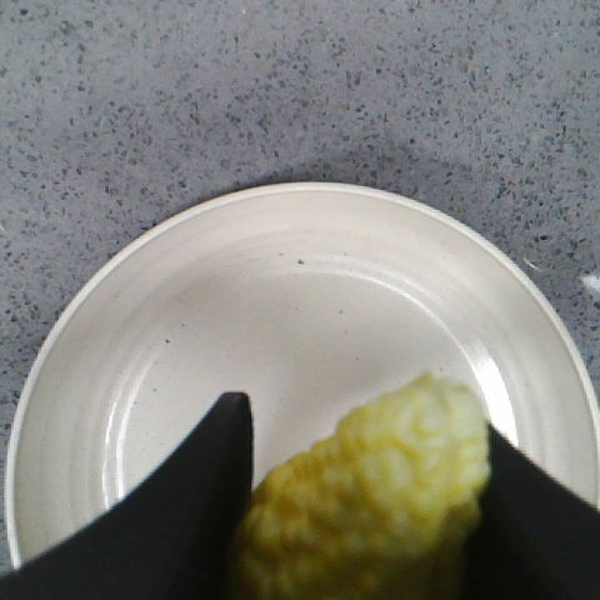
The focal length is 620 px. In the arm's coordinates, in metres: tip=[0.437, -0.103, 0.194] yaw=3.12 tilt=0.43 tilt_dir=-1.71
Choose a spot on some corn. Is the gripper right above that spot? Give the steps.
Corn: at (368, 518)
Going straight down, the gripper lands at: (336, 428)
Error right in the picture: about 0.002 m
Error up in the picture: about -0.005 m
Picture right, in the arm's axes = (cos(yaw), sin(yaw)) = (cos(3.12), sin(3.12)) = (-1.000, 0.022)
Picture up, in the arm's axes = (-sin(yaw), cos(yaw)) = (-0.022, -1.000)
Move = error right * picture right + error up * picture up = 0.002 * (-1.000, 0.022) + (-0.005) * (-0.022, -1.000) = (-0.002, 0.005) m
Target = tip + move = (0.437, -0.103) + (-0.002, 0.005) = (0.435, -0.098) m
Length of the move = sqrt((-0.002)^2 + 0.005^2) = 0.005 m
Lined up (within 0.02 m)? 0.005 < 0.02, so yes
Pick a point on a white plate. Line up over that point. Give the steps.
White plate: at (309, 296)
Going straight down, the gripper lands at: (336, 428)
Error right in the picture: about -0.002 m
Error up in the picture: about 0.026 m
Picture right, in the arm's axes = (cos(yaw), sin(yaw)) = (cos(3.12), sin(3.12)) = (-1.000, 0.022)
Picture up, in the arm's axes = (-sin(yaw), cos(yaw)) = (-0.022, -1.000)
Move = error right * picture right + error up * picture up = -0.002 * (-1.000, 0.022) + 0.026 * (-0.022, -1.000) = (0.001, -0.026) m
Target = tip + move = (0.437, -0.103) + (0.001, -0.026) = (0.438, -0.129) m
Length of the move = sqrt(0.001^2 + (-0.026)^2) = 0.026 m
Lined up already (within 0.02 m)? 0.026 >= 0.02, so no
